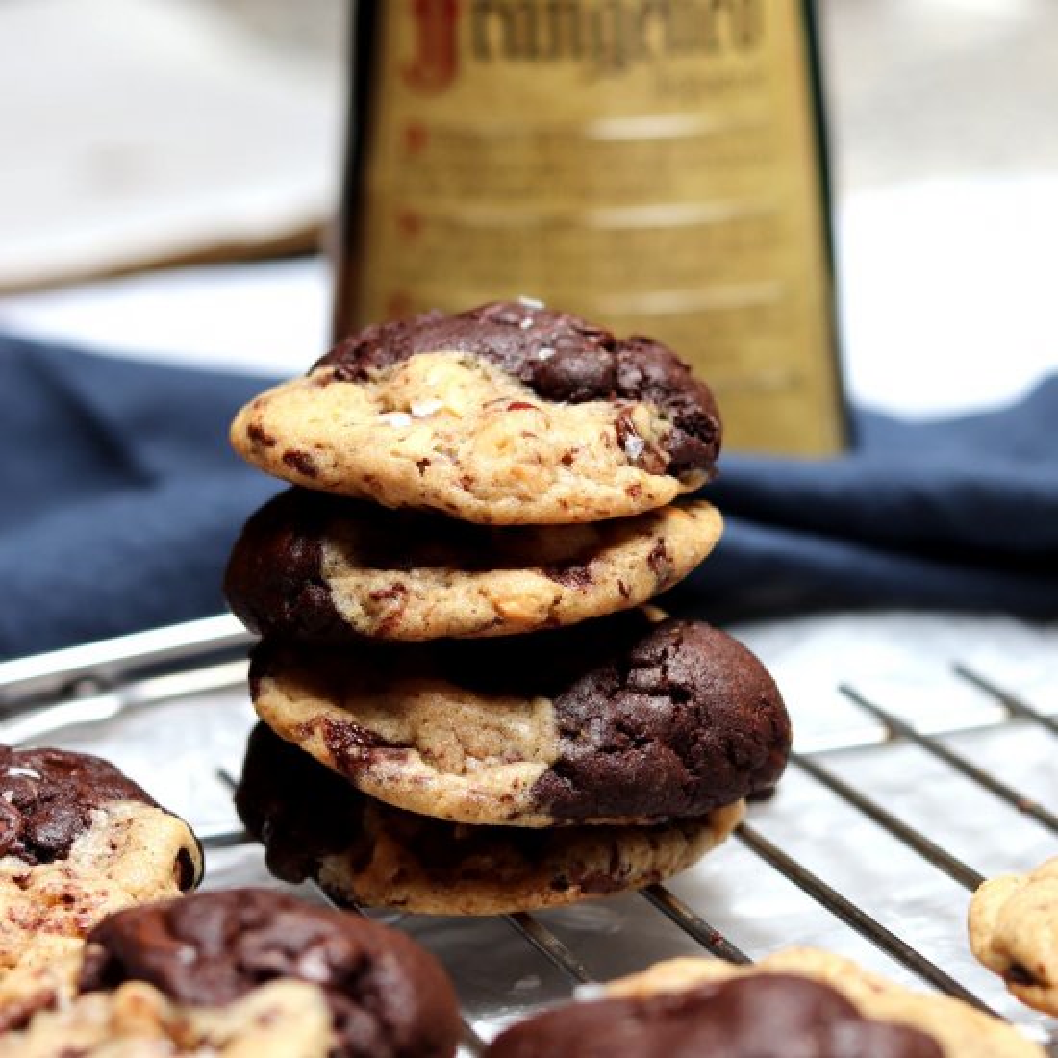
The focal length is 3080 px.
### What is the depth value of the spot at pixel <104, 826>? Tell me briefly.
Depth: 38.8 cm.

### Find the depth of the cookie at <535, 722>. Answer in a sentence.
The camera is 38.7 cm from the cookie at <535, 722>.

### What's the spatial distance between the stack of cookies at <491, 618> and the cookie at <535, 722>? Answer in a sentence.
I'd say 1.7 cm.

